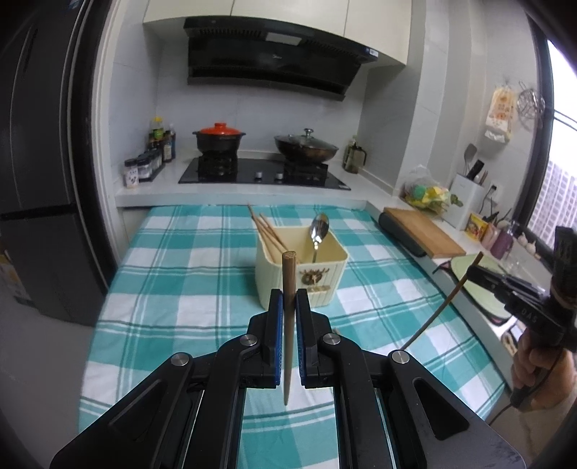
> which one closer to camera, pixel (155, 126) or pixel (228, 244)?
pixel (228, 244)
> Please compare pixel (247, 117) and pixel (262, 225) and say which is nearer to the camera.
pixel (262, 225)
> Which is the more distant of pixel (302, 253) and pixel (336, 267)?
pixel (302, 253)
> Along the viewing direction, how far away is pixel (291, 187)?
870 mm
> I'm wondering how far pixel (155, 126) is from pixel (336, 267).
1109 mm
